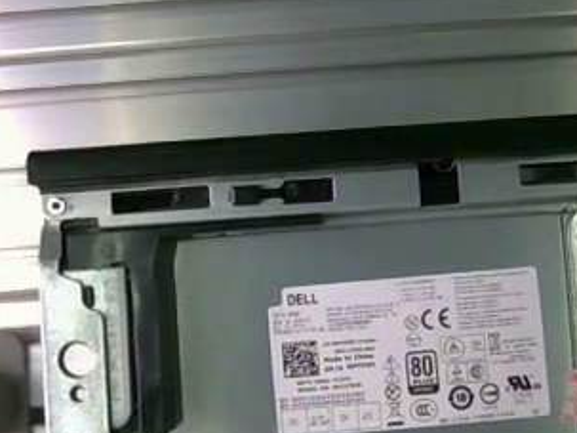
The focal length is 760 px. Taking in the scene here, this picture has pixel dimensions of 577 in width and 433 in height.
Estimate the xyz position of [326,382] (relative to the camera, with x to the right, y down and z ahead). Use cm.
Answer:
(1.1, 4.7, 21.1)

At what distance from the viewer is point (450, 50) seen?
1.265 ft

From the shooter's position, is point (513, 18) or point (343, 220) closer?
point (343, 220)

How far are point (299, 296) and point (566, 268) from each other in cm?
7.7

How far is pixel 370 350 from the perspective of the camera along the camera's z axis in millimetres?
212

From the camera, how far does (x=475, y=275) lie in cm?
21.3

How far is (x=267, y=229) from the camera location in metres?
0.215

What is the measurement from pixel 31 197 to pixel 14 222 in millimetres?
15

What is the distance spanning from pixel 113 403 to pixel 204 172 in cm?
6.7

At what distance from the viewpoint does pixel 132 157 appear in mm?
207

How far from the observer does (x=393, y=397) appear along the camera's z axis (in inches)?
8.27

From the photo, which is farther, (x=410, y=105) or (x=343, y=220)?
(x=410, y=105)

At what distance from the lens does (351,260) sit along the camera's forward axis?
0.703 ft

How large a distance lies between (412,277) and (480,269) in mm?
20

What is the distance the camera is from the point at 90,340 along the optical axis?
0.198m

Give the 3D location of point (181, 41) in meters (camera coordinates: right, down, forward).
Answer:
(-0.054, -0.088, 0.388)

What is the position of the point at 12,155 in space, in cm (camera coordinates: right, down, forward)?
(-13.8, -3.0, 38.2)

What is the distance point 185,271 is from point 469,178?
8.3cm

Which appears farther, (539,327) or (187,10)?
(187,10)

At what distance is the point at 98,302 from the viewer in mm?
201

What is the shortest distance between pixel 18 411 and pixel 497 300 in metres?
0.253
